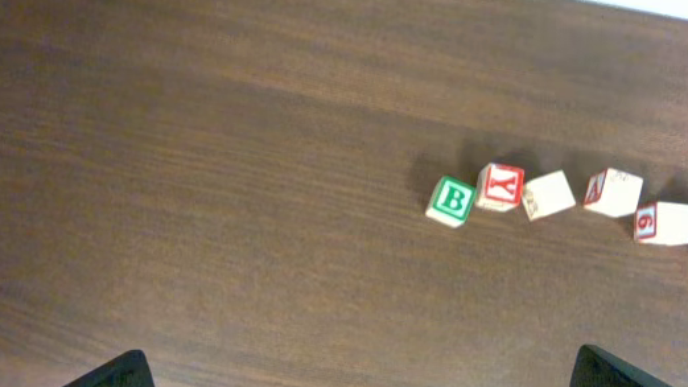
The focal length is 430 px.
Query: If the red-lettered cube at (498, 186) were moved to the opposite side of the gripper, would it then be to the left of the gripper from the camera's view?
A: no B: yes
Result: B: yes
Query: Which way should the pale block at (547, 194) slide to get closer to the centre of the photo, left or right?
A: right B: left
Result: B: left
